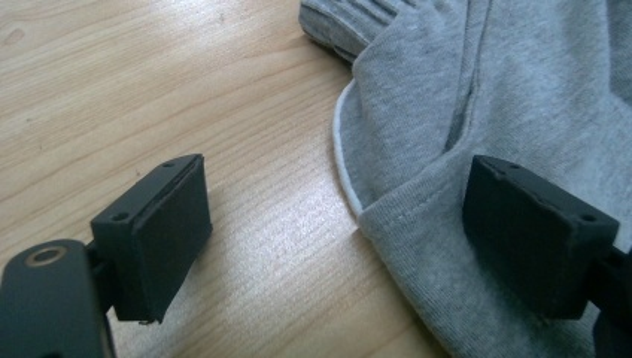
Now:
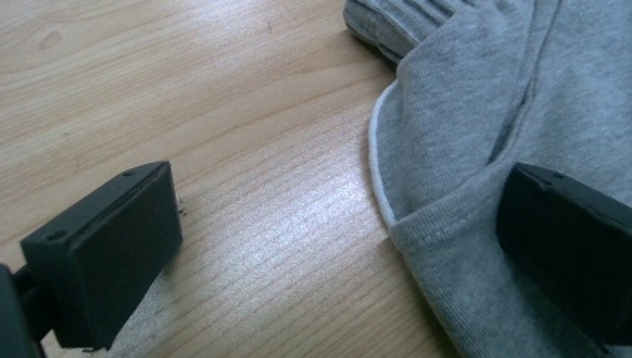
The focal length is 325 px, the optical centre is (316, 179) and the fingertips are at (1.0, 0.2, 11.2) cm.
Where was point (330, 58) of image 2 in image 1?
[277, 43]
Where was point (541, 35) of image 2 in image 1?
[478, 30]
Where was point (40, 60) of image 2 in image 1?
[4, 55]
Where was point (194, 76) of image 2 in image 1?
[151, 64]
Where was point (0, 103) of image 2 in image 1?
out of view
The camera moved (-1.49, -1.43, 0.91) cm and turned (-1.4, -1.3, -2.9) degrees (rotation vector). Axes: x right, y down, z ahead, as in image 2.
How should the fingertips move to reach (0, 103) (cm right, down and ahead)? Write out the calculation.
Same point in image 1: out of view, so can't triangulate
Depth by eye ~ 13.0 cm
Right of the camera = (x - centre x) * depth / focal length = (0 - 316) * 13.0 / 325 = -12.6 cm
Down from the camera = (y - centre y) * depth / focal length = (103 - 179) * 13.0 / 325 = -3.0 cm
Offset = (right, down, depth) - fingertips = (-12.6, -3.0, 13.0) - (1.0, 0.2, 11.2) = (-13.6, -3.2, 1.8) cm
Between the fingers? no
